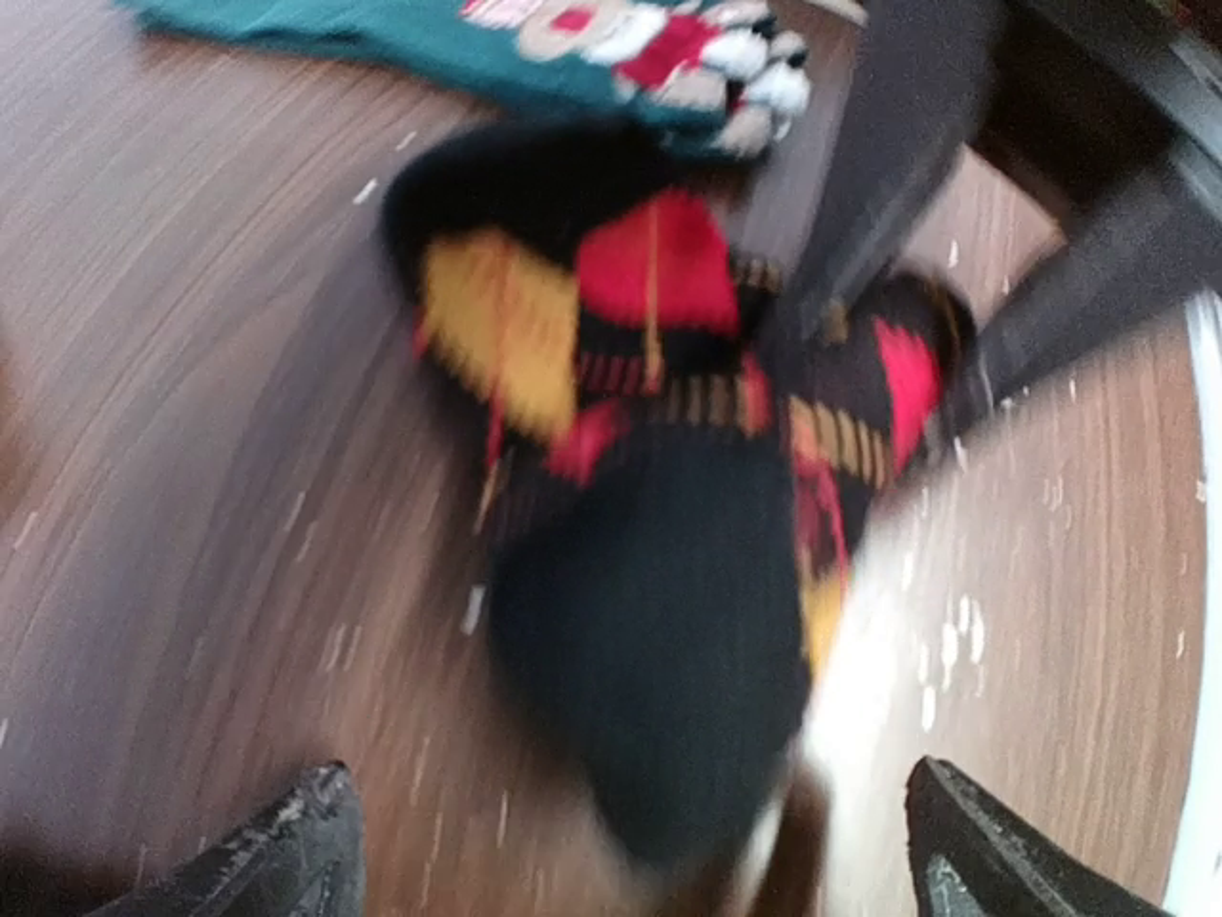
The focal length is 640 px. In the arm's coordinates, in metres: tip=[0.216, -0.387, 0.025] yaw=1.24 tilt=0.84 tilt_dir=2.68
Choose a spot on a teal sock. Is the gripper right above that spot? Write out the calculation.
Teal sock: at (573, 39)
Spot straight below the gripper: (634, 804)
Error right in the picture ≈ -0.019 m
Error up in the picture ≈ 0.197 m
Picture right, in the arm's axes = (cos(yaw), sin(yaw)) = (cos(1.24), sin(1.24)) = (0.325, 0.946)
Picture up, in the arm's axes = (-sin(yaw), cos(yaw)) = (-0.946, 0.325)
Move = error right * picture right + error up * picture up = -0.019 * (0.325, 0.946) + 0.197 * (-0.946, 0.325) = (-0.193, 0.046) m
New position = tip + move = (0.216, -0.387) + (-0.193, 0.046) = (0.023, -0.341) m
Distance to move = sqrt((-0.193)^2 + 0.046^2) = 0.198 m
Lined up (within 0.02 m)? 0.198 >= 0.02, so no
